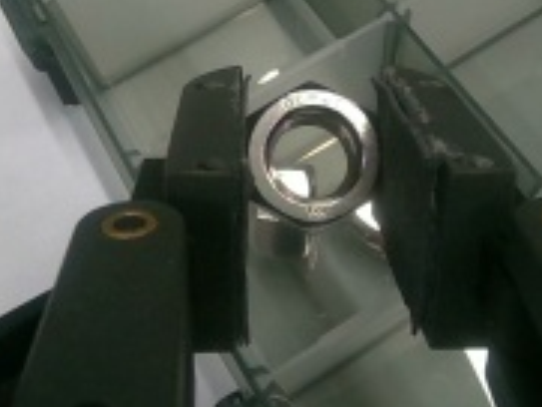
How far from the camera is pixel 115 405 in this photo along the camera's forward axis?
5.1cm

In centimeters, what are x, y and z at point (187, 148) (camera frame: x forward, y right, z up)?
(8.0, -1.0, 0.7)

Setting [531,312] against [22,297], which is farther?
[22,297]

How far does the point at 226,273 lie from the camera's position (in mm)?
77

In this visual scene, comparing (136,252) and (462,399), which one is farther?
(462,399)

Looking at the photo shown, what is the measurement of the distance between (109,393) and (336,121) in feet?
0.17

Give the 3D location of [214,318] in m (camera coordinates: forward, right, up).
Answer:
(0.079, -0.007, -0.014)

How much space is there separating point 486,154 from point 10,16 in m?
0.13

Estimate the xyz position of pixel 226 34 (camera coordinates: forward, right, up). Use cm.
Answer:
(18.3, -1.3, 4.9)

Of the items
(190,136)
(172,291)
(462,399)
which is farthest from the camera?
(462,399)

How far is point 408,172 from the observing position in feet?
0.27

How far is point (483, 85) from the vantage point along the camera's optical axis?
17.0cm

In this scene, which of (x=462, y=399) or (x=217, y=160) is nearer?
(x=217, y=160)

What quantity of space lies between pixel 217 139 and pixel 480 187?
32mm

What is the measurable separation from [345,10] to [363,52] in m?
0.02

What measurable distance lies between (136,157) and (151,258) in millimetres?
53

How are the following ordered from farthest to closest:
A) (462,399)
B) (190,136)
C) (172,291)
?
(462,399)
(190,136)
(172,291)

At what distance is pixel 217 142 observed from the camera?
0.08 meters

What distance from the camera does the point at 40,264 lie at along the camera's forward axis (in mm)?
166

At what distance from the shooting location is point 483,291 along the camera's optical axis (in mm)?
80

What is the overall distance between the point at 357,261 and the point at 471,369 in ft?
0.11

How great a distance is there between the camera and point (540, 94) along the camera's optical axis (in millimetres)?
168

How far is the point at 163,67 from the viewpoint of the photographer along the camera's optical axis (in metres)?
0.18
